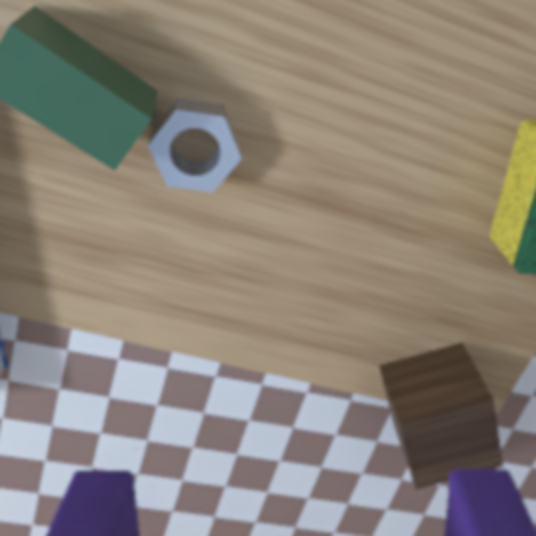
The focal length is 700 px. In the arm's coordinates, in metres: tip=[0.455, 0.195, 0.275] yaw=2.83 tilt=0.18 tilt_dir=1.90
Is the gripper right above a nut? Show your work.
Nut: at (191, 169)
Spot straight below the gripper: (238, 114)
Error right in the image ≈ -0.020 m
Error up in the image ≈ -0.019 m
Image right, in the arm's axes = (cos(yaw), sin(yaw)) = (cos(2.83), sin(2.83)) = (-0.952, 0.307)
Image up, in the arm's axes = (-sin(yaw), cos(yaw)) = (-0.307, -0.952)
Move = error right × image right + error up × image up = -0.020 × (-0.952, 0.307) + (-0.019) × (-0.307, -0.952) = (0.025, 0.012) m
Goal = tip + move = (0.455, 0.195) + (0.025, 0.012) = (0.480, 0.207) m
Distance to move = √(0.025² + 0.012²) = 0.028 m
Lined up (within 0.02 m)? 0.028 ≥ 0.02, so no
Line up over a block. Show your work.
Block: at (69, 87)
Spot straight below the gripper: (238, 114)
Error right in the image ≈ -0.058 m
Error up in the image ≈ 0.023 m
Image right, in the arm's axes = (cos(yaw), sin(yaw)) = (cos(2.83), sin(2.83)) = (-0.952, 0.307)
Image up, in the arm's axes = (-sin(yaw), cos(yaw)) = (-0.307, -0.952)
Move = error right × image right + error up × image up = -0.058 × (-0.952, 0.307) + 0.023 × (-0.307, -0.952) = (0.048, -0.040) m
Goal = tip + move = (0.455, 0.195) + (0.048, -0.040) = (0.503, 0.155) m
Distance to move = √(0.048² + (-0.040)²) = 0.062 m
Lined up before the move (within 0.02 m)? 0.062 ≥ 0.02, so no
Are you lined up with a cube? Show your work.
Cube: at (443, 415)
Spot straight below the gripper: (238, 114)
Error right in the image ≈ 0.087 m
Error up in the image ≈ -0.131 m
Image right, in the arm's axes = (cos(yaw), sin(yaw)) = (cos(2.83), sin(2.83)) = (-0.952, 0.307)
Image up, in the arm's axes = (-sin(yaw), cos(yaw)) = (-0.307, -0.952)
Move = error right × image right + error up × image up = 0.087 × (-0.952, 0.307) + (-0.131) × (-0.307, -0.952) = (-0.043, 0.151) m
Goal = tip + move = (0.455, 0.195) + (-0.043, 0.151) = (0.412, 0.346) m
Distance to move = √((-0.043)² + 0.151²) = 0.157 m
Lined up (within 0.02 m)? 0.157 ≥ 0.02, so no
